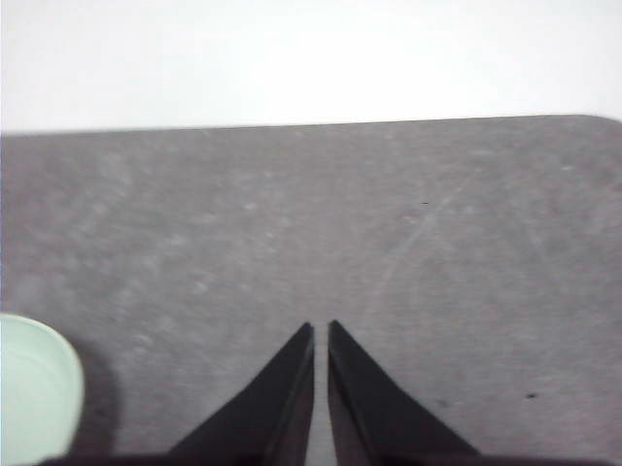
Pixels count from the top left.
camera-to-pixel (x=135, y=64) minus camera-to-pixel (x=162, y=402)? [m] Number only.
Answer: 0.39
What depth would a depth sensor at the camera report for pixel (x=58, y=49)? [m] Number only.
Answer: 0.63
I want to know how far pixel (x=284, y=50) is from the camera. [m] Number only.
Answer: 0.65
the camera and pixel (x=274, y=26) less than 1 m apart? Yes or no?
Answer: yes
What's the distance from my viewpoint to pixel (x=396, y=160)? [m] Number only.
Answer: 0.57
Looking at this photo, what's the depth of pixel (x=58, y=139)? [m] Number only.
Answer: 0.66
